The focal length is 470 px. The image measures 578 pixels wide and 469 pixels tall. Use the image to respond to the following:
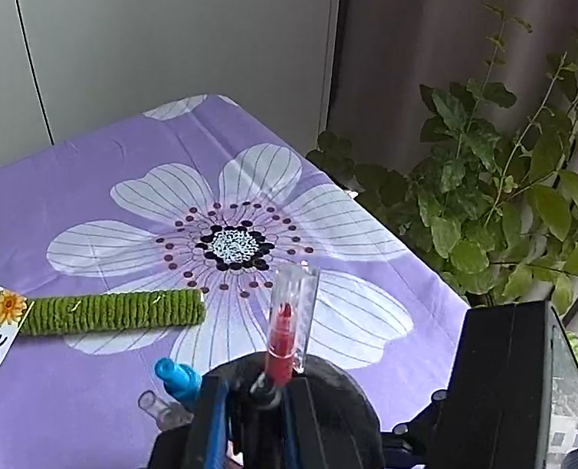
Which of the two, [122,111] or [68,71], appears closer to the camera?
[68,71]

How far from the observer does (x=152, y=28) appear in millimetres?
612

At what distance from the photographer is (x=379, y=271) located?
33.1 centimetres

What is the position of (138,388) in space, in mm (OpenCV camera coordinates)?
(-87, 89, 253)

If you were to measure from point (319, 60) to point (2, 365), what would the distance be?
0.77 metres

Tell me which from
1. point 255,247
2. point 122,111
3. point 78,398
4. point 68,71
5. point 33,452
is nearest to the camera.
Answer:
point 33,452

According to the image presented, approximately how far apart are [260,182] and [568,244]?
517 mm

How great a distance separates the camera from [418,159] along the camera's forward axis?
0.86 meters

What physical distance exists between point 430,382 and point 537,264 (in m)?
0.44

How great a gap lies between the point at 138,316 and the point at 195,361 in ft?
0.14

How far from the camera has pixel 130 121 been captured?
1.485ft

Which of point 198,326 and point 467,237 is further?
point 467,237

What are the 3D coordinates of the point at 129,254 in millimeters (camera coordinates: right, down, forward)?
(-114, 13, 324)

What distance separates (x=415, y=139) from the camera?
853 millimetres

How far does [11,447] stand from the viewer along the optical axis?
0.21m

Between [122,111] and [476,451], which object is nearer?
[476,451]

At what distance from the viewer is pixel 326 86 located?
0.91 metres

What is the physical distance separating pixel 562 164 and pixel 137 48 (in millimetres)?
624

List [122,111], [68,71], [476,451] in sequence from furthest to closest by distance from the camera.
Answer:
1. [122,111]
2. [68,71]
3. [476,451]

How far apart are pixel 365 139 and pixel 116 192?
68.2 centimetres

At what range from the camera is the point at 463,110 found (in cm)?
50.6

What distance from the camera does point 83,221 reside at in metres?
0.35

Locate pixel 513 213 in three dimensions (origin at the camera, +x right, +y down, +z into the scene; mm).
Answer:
(309, -33, 595)
